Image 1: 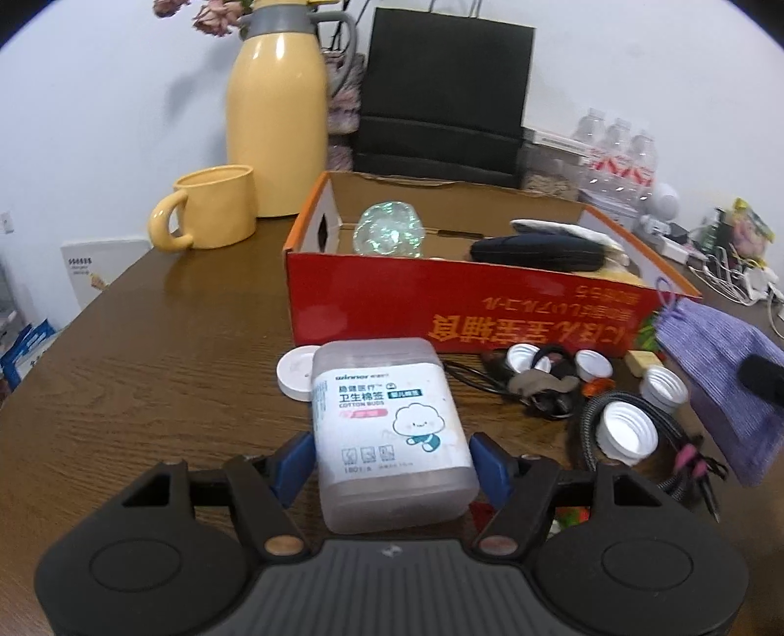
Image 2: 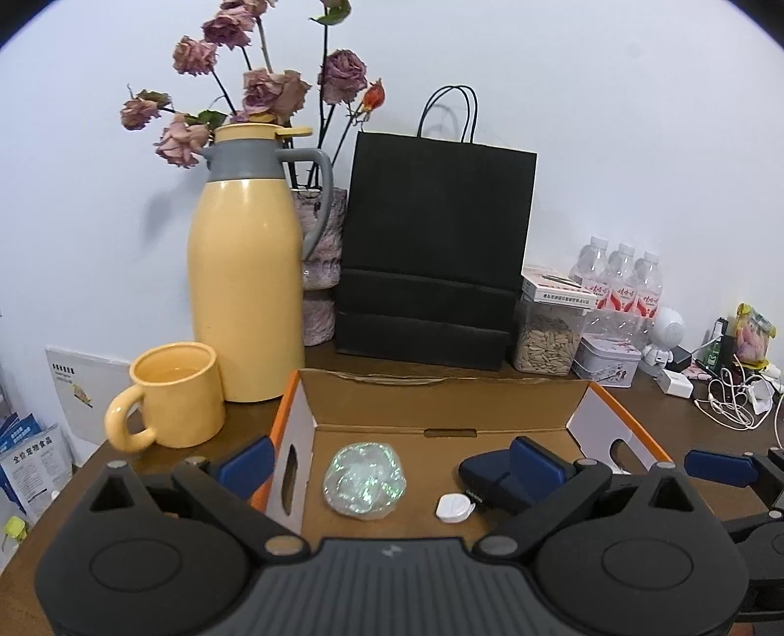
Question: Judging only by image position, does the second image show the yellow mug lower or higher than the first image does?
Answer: lower

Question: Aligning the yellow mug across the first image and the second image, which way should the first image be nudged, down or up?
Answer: down

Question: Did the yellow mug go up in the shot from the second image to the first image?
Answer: yes

